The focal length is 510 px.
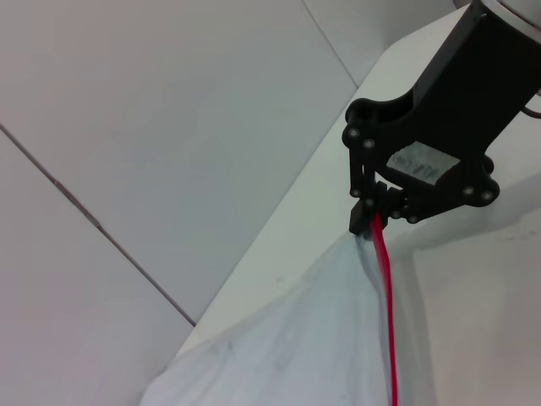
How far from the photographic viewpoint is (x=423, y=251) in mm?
317

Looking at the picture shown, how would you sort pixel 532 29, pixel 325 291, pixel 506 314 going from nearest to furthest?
pixel 532 29
pixel 506 314
pixel 325 291

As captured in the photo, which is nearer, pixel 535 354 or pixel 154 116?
pixel 535 354

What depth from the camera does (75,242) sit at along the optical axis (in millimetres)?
366

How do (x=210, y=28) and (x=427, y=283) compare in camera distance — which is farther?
(x=210, y=28)

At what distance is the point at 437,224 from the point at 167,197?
0.212 m

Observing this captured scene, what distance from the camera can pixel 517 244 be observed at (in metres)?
0.271

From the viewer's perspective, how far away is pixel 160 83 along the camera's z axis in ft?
1.419

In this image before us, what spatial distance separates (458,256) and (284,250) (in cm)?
16.8

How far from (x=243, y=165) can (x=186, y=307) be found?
146 millimetres

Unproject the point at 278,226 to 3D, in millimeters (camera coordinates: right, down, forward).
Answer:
(13, 20, 479)

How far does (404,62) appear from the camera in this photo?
2.045 ft

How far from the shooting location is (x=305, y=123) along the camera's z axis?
56.4cm

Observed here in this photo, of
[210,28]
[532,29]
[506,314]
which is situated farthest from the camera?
[210,28]

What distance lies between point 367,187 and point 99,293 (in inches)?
8.20

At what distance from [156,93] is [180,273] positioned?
0.494 feet

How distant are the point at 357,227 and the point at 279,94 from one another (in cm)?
25.6

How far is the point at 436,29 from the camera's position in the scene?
64.8 centimetres

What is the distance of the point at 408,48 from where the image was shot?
65.5 cm

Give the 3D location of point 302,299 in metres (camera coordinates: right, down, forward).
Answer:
(0.026, 0.065, 0.355)

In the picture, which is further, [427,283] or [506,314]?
[427,283]

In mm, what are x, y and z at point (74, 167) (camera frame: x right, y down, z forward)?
(-136, -27, 371)

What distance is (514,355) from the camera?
221 millimetres
